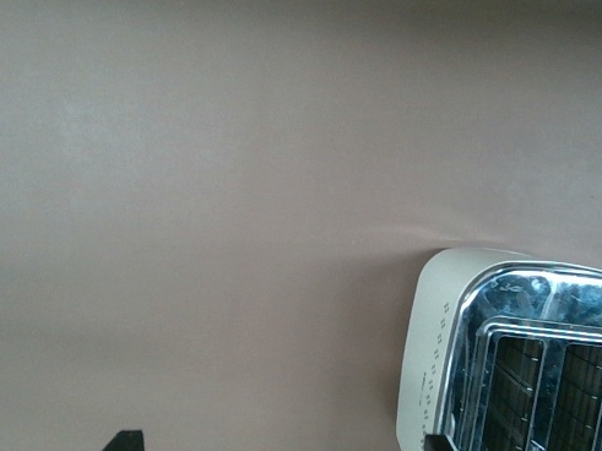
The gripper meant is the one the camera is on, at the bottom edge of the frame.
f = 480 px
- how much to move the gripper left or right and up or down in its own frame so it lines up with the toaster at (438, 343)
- 0.110 metres to the right; 0.025 metres down
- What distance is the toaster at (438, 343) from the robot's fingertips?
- approx. 0.250 metres
